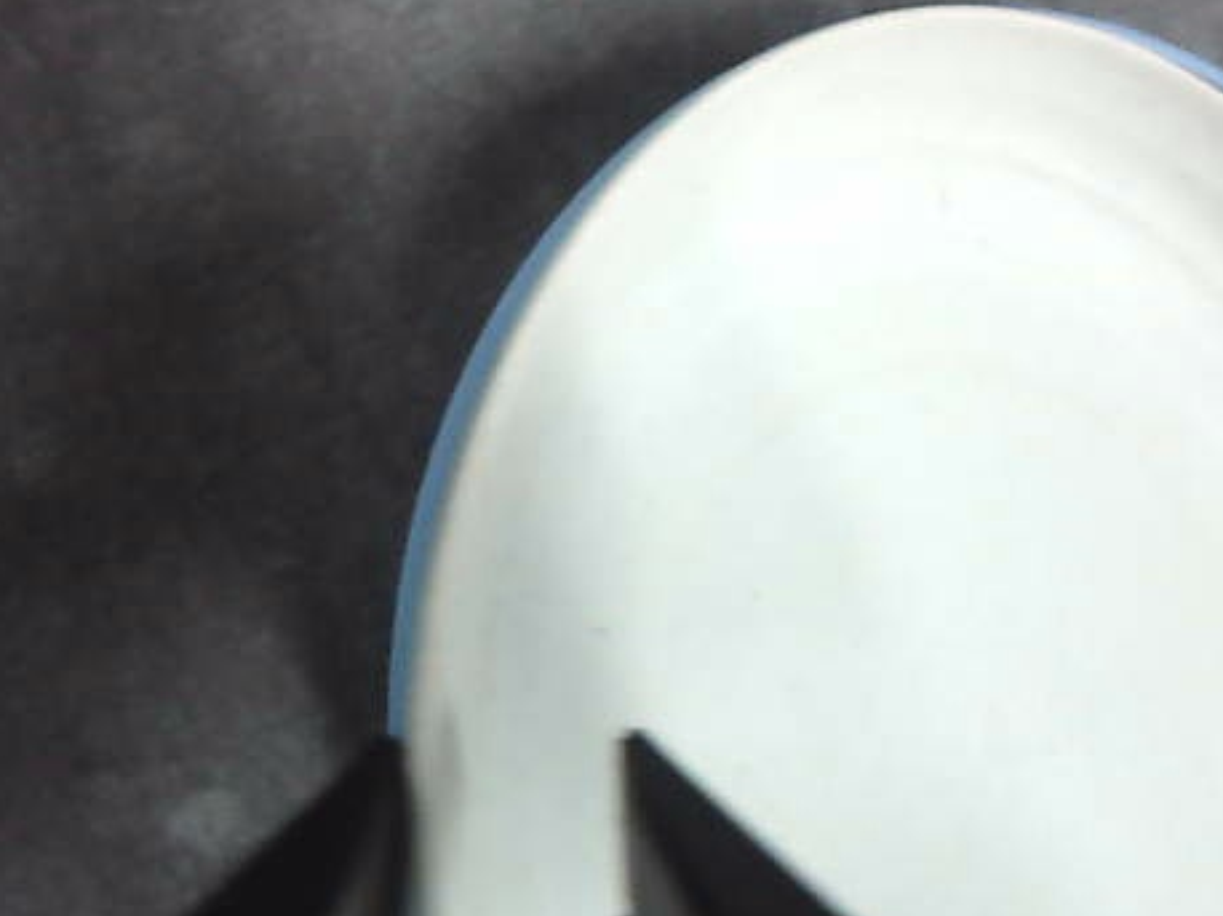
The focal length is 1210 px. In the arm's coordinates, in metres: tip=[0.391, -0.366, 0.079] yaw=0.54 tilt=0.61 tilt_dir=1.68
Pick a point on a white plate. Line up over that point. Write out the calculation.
White plate: at (898, 508)
Spot straight below the gripper: (468, 762)
Error right in the image ≈ 0.070 m
Error up in the image ≈ 0.036 m
Image right, in the arm's axes = (cos(yaw), sin(yaw)) = (cos(0.54), sin(0.54)) = (0.858, 0.514)
Image up, in the arm's axes = (-sin(yaw), cos(yaw)) = (-0.514, 0.858)
Move = error right × image right + error up × image up = 0.070 × (0.858, 0.514) + 0.036 × (-0.514, 0.858) = (0.042, 0.067) m
Goal = tip + move = (0.391, -0.366) + (0.042, 0.067) = (0.433, -0.299) m
Length of the move = √(0.042² + 0.067²) = 0.079 m
Lined up before moving (within 0.02 m)? 0.079 ≥ 0.02, so no
